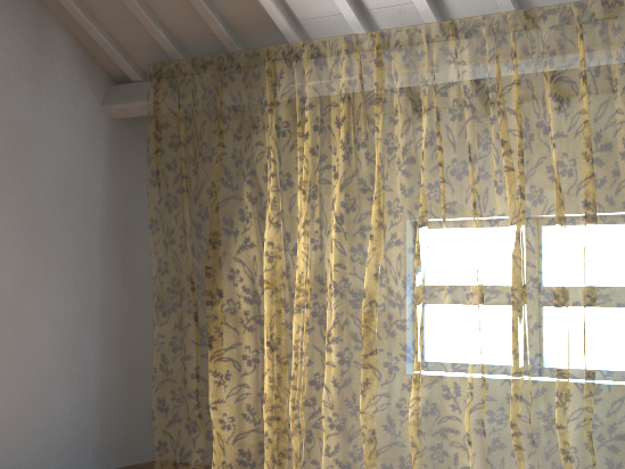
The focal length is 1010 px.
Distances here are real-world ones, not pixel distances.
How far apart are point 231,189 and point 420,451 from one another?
17.3 ft

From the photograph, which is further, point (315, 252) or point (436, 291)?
point (315, 252)

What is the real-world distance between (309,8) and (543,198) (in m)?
8.00

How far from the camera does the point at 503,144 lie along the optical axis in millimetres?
19686

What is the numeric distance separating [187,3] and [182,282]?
9112 millimetres

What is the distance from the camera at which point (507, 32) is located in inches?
524

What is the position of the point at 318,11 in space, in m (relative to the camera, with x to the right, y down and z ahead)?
(0.03, -1.25, 5.65)

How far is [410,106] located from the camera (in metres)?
12.9

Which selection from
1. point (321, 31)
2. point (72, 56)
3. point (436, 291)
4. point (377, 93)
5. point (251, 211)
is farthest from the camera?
point (377, 93)

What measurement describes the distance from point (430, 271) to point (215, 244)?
13.6 metres

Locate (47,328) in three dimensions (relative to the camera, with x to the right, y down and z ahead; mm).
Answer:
(-1621, 573, 6139)

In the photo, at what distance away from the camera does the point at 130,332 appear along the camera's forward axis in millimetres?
6818

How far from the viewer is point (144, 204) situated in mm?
6973

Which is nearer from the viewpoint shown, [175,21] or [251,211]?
[175,21]

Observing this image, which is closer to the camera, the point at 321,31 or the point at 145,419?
the point at 321,31

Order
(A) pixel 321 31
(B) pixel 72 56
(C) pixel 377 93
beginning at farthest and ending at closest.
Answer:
(C) pixel 377 93 > (B) pixel 72 56 > (A) pixel 321 31

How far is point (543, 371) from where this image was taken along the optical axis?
12.8 meters

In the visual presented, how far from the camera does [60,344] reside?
624 centimetres

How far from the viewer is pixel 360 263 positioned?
48.3 feet

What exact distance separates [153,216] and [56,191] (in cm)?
1084

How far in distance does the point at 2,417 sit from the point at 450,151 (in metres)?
9.22

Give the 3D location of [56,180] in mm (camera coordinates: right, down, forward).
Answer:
(-1596, -337, 6231)

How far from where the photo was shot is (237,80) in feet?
52.4
